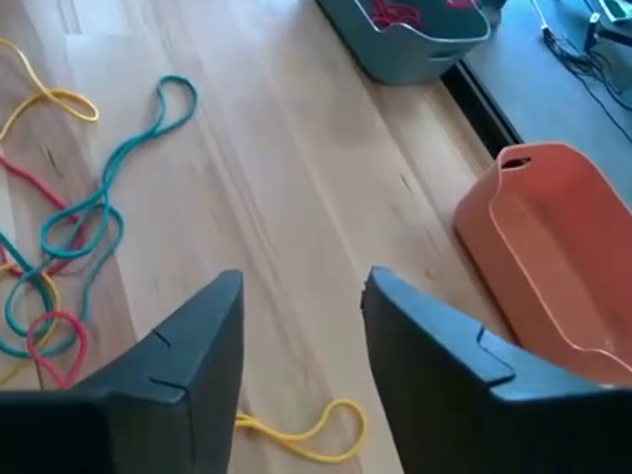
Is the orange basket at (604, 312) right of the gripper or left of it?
right

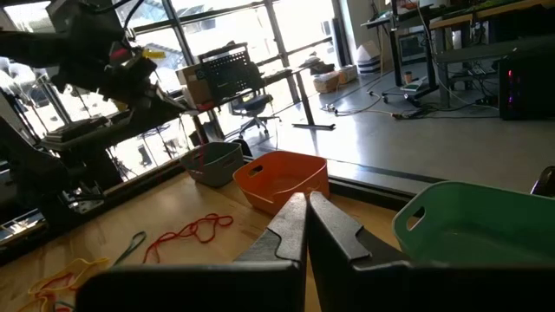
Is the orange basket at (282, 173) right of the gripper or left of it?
left

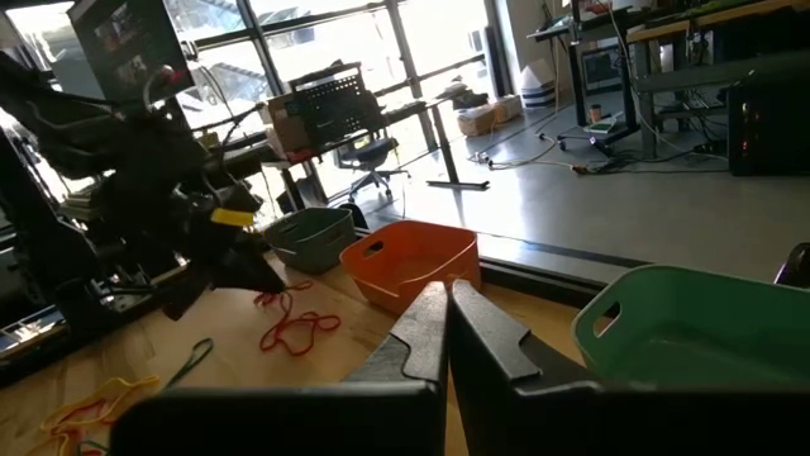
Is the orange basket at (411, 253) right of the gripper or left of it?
left

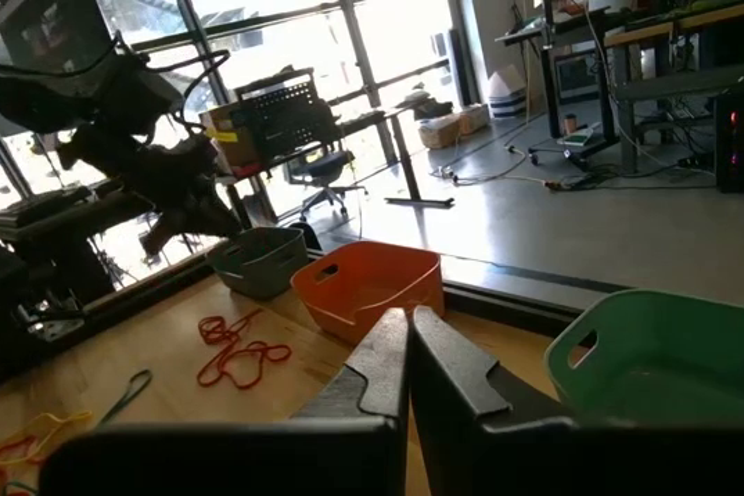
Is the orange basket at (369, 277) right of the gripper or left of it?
left

